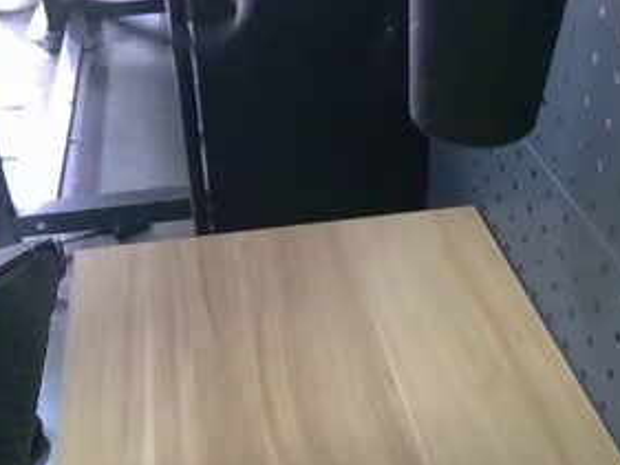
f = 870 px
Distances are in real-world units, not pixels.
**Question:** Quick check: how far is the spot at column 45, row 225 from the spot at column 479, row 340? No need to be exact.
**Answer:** 51 inches

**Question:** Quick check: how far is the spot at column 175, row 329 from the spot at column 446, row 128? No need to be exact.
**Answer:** 9 inches

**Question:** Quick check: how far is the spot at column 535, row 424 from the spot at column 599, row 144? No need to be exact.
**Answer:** 6 inches

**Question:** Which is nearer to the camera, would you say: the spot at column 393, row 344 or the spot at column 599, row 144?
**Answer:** the spot at column 599, row 144

